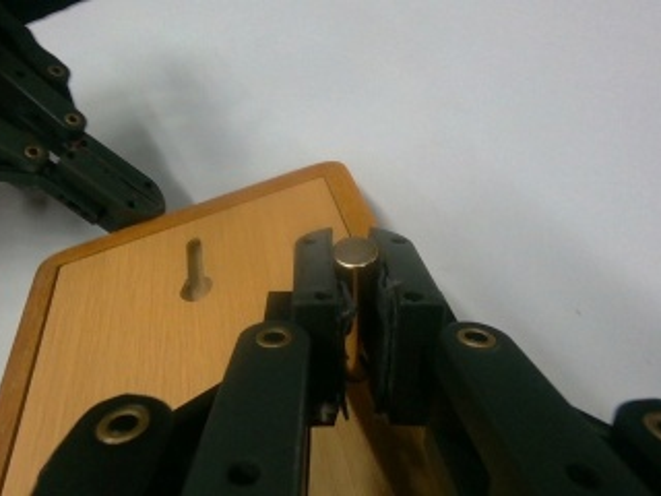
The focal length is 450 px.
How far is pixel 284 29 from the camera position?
276 mm

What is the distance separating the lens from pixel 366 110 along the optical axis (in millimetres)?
215

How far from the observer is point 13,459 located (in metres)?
0.09

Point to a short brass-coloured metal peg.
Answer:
(356,255)

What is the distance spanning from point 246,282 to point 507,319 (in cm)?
8.1

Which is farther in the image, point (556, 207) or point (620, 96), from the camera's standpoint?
point (620, 96)

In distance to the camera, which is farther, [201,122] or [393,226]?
[201,122]

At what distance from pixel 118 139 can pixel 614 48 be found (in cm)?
24.7

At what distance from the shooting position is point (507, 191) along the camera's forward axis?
172 millimetres

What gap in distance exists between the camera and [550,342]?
135 millimetres

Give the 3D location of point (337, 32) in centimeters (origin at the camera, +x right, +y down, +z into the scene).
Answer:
(0.4, -12.7, 26.4)

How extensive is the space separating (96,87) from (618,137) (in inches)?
11.02

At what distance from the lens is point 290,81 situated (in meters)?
0.24

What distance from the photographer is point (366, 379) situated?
0.304 ft

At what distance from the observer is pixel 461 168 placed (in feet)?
0.60

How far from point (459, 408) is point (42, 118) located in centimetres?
17.2

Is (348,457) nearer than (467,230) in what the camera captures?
Yes

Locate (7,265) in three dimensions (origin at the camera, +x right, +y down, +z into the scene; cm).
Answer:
(-14.5, 0.8, 19.1)
